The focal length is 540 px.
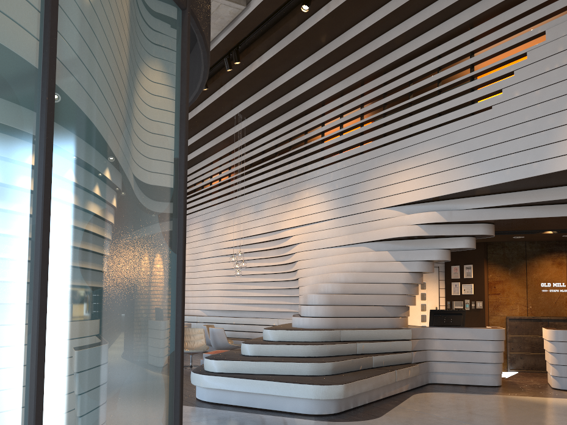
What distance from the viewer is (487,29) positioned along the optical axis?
7.72 metres

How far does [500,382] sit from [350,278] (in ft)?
9.43

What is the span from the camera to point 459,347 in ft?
27.9

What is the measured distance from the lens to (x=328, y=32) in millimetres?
9260

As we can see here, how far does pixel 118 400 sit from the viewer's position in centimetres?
156

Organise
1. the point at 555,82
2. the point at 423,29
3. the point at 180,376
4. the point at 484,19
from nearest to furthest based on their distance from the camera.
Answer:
1. the point at 180,376
2. the point at 555,82
3. the point at 484,19
4. the point at 423,29

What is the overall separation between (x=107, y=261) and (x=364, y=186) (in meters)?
8.18

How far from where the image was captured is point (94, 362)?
149cm

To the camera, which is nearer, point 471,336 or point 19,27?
point 19,27

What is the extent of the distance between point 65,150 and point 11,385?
634mm

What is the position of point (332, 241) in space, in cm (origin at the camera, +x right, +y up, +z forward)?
(91, -55, 1006)

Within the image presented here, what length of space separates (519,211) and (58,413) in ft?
24.8

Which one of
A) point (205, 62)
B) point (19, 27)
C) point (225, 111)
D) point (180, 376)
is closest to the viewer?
point (19, 27)

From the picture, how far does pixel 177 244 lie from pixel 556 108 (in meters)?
6.13

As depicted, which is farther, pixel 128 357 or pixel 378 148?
pixel 378 148

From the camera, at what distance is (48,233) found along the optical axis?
4.55ft

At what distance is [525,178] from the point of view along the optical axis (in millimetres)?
6971

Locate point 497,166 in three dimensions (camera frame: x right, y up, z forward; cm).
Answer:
(282, 60, 727)

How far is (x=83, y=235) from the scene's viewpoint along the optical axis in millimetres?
1504

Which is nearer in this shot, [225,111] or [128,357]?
[128,357]

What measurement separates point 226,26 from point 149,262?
28.5ft

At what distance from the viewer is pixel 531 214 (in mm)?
7742

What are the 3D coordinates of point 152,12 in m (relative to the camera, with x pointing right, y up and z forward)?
(-0.44, 0.67, 1.88)
